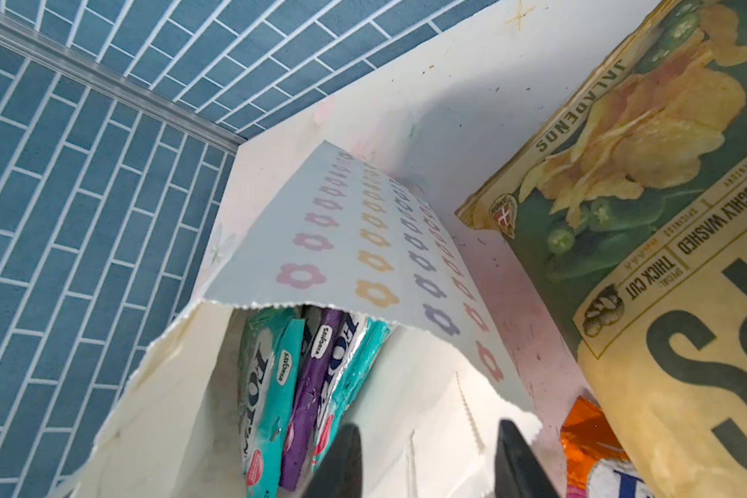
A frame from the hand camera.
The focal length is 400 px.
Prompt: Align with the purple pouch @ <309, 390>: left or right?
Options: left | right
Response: left

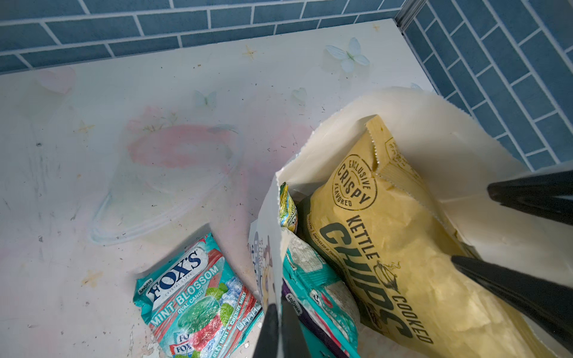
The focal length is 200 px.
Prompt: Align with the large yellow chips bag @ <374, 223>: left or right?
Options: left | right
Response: right

